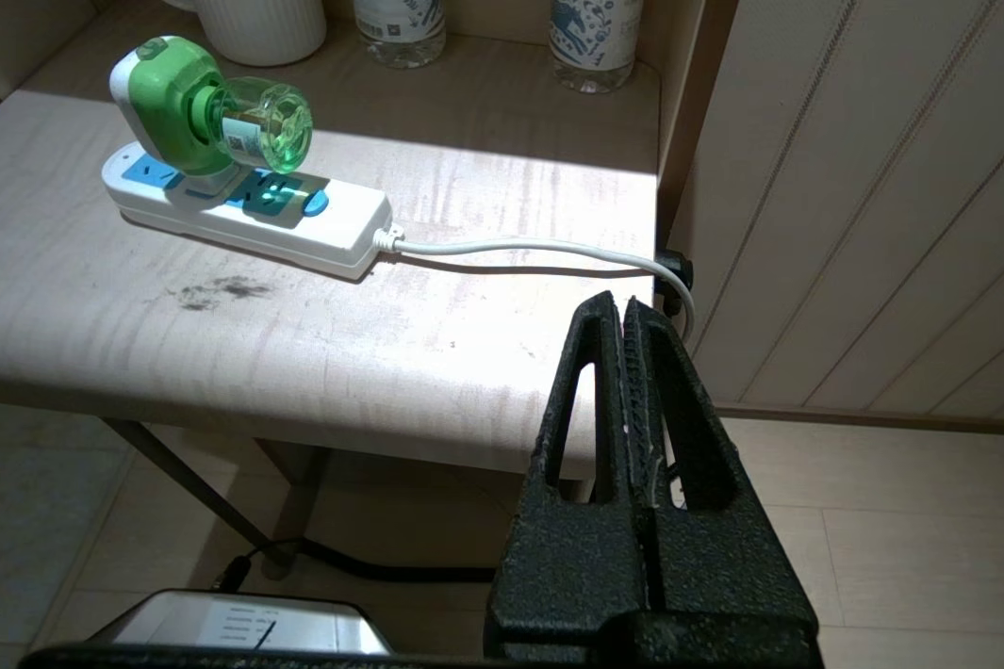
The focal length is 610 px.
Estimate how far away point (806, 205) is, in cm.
73.6
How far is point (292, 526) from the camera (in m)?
1.084
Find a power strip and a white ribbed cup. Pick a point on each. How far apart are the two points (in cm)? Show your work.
Power strip: at (296, 218), depth ≈ 36.5 cm
White ribbed cup: at (262, 31), depth ≈ 44.6 cm
Gap across the image ≈ 16.7 cm
Depth gap = 44.6 − 36.5 = 8.1 cm
Straight-line distance = √(gap across the image² + depth gap²) = √(16.7² + 8.1²) = 18.6 cm
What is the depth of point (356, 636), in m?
0.781
